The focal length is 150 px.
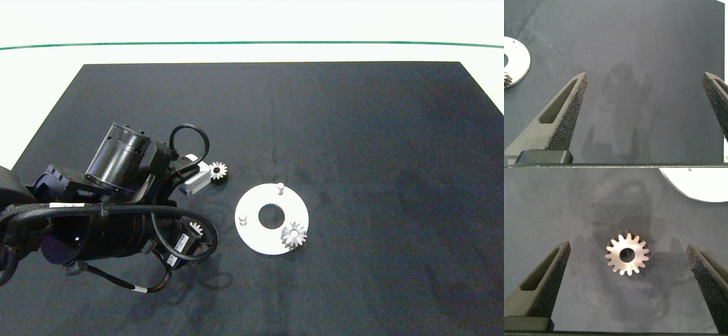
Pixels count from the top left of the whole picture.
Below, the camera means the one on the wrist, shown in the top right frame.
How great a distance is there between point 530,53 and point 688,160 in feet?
1.59

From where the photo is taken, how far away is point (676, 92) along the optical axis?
41.8cm

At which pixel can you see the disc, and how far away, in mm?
(519,58), 395 mm

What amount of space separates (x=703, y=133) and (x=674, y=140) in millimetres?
89

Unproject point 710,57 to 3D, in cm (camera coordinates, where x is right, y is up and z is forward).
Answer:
(31.0, 8.7, 46.7)

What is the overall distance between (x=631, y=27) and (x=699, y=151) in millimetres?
403

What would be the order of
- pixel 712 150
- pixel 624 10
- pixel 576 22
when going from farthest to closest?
pixel 624 10 > pixel 576 22 > pixel 712 150

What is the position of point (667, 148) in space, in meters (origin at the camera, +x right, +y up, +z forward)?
(0.128, -0.162, 0.367)

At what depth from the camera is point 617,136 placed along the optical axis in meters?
0.37

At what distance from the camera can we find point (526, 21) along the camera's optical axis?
1.440 ft

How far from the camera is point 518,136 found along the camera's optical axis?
0.244ft

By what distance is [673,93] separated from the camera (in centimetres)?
41.6

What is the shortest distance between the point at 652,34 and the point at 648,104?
0.23m

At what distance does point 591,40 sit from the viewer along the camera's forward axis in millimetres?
441

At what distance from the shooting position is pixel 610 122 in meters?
0.38

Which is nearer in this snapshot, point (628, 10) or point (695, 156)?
point (695, 156)

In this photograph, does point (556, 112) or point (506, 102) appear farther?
point (506, 102)

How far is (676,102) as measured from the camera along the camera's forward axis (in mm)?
408
